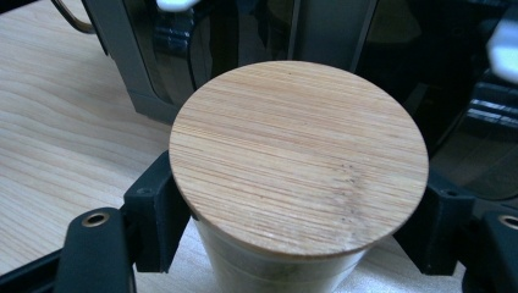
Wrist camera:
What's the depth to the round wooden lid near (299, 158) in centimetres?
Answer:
5.7
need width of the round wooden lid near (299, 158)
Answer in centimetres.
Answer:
5.6
